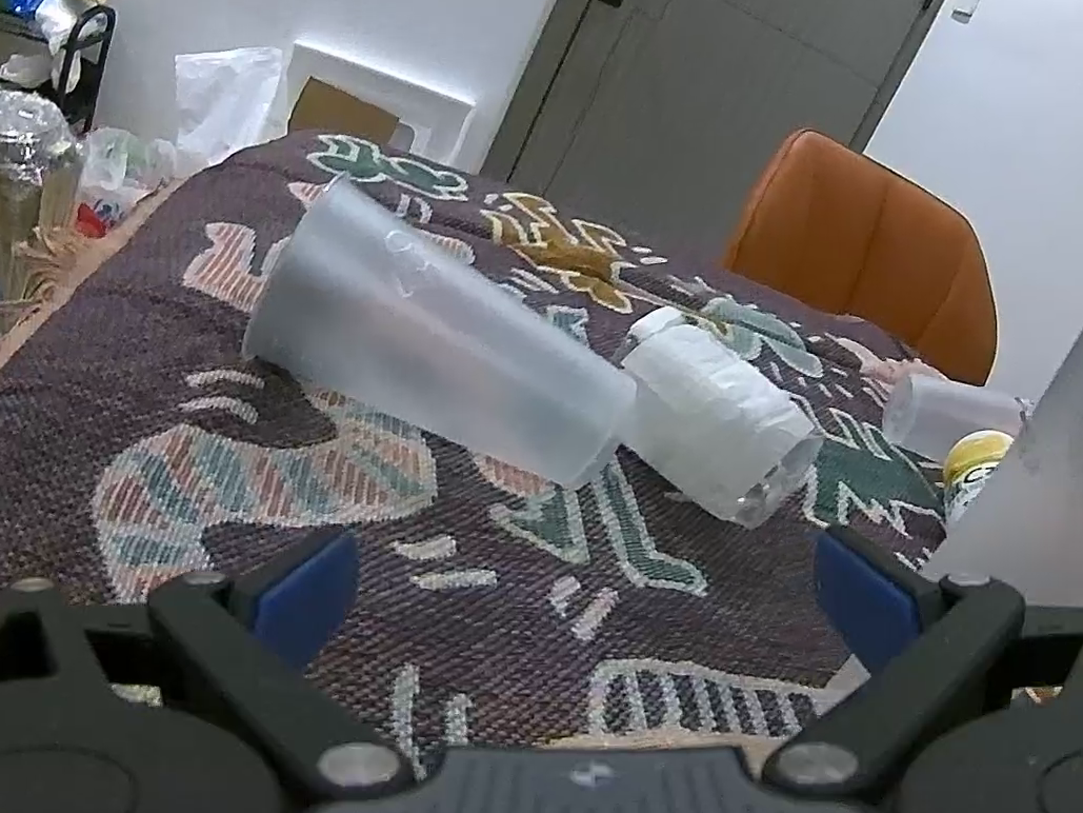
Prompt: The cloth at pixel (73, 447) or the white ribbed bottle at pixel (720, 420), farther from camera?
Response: It would be the white ribbed bottle.

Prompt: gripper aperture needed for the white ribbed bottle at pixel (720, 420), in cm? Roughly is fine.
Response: Somewhere near 7 centimetres.

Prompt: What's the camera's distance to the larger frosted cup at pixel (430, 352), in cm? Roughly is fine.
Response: Roughly 31 centimetres from the viewpoint.

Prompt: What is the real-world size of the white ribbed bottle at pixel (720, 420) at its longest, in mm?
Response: I make the white ribbed bottle at pixel (720, 420) about 102 millimetres.

